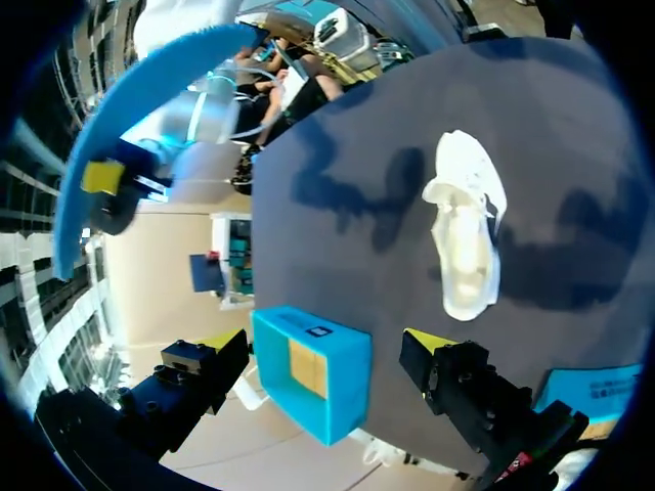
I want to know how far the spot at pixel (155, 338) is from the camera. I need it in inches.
69.9 in

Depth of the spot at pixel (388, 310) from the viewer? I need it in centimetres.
43.3 cm

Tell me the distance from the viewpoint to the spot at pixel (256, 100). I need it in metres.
1.091 m

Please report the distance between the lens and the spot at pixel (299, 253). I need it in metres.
0.672 m

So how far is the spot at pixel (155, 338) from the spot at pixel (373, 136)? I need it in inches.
109.7 in

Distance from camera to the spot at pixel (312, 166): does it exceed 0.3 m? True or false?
true

